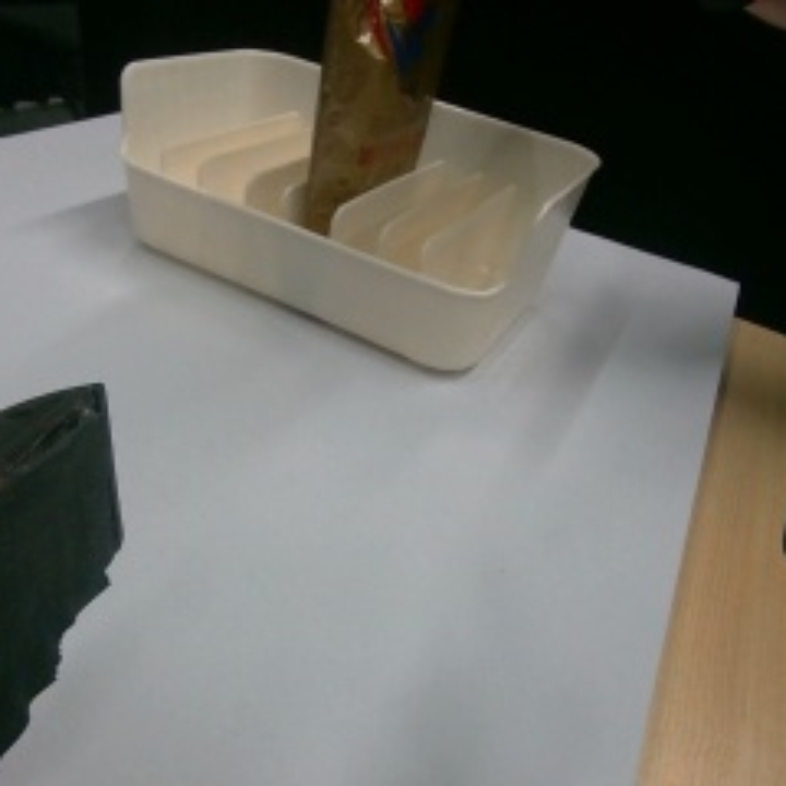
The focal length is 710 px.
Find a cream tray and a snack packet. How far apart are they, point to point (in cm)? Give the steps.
Cream tray: at (234, 247), depth ≈ 35.6 cm
Snack packet: at (365, 99), depth ≈ 32.2 cm
Difference in the image plane ≈ 9.0 cm
Depth difference = 35.6 − 32.2 = 3.4 cm
Total distance = √(difference in the image plane² + depth difference²) = √(9.0² + 3.4²) = 9.6 cm
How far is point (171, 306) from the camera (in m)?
0.35
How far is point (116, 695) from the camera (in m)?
0.19
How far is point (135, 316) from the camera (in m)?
0.34
